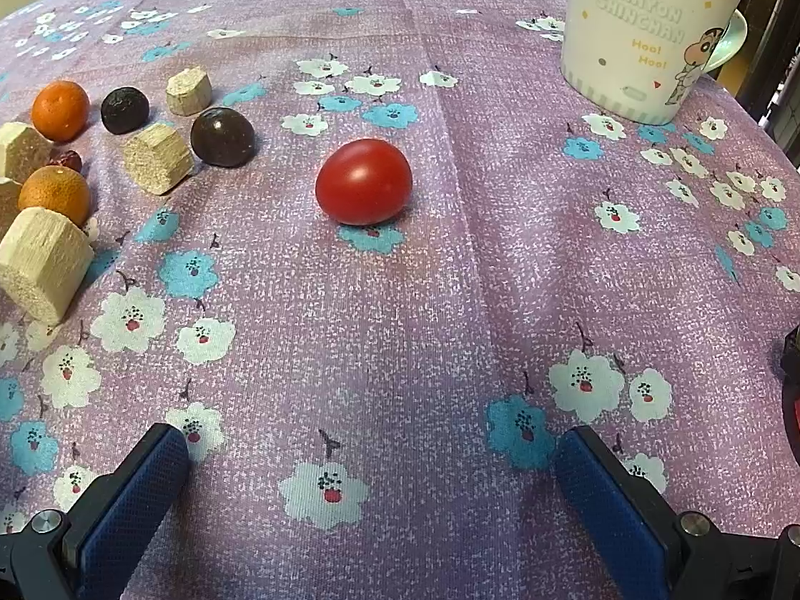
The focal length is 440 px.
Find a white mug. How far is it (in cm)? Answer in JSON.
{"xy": [651, 19], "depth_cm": 14.7}
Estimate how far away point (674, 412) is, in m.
0.111
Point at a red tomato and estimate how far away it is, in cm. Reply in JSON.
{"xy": [365, 180], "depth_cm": 13.5}
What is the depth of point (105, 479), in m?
0.076
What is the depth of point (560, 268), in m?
0.141
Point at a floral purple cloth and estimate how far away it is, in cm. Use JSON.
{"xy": [373, 568], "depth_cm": 9.0}
